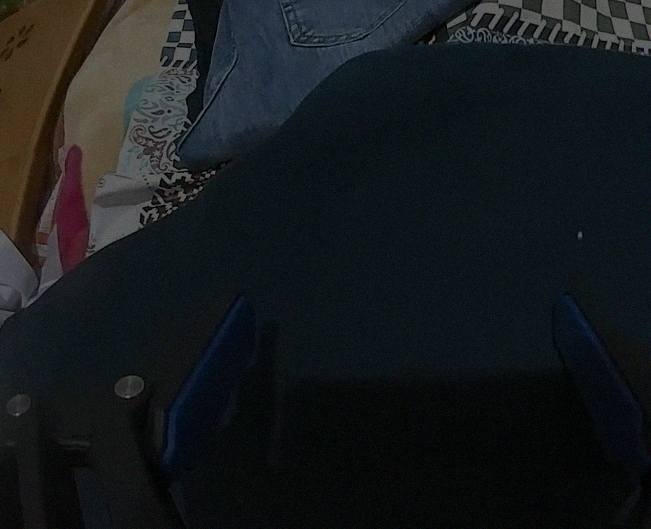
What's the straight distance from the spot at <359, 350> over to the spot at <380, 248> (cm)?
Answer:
Around 3.4 cm.
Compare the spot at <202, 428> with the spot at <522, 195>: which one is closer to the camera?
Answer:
The spot at <202, 428> is in front.
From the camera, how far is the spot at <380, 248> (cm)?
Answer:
14.1 cm or so.
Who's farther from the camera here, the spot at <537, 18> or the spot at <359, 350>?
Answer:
The spot at <537, 18>, I'd say.
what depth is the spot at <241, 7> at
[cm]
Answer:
Around 28.9 cm.
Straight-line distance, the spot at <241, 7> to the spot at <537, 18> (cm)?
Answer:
approx 21.8 cm
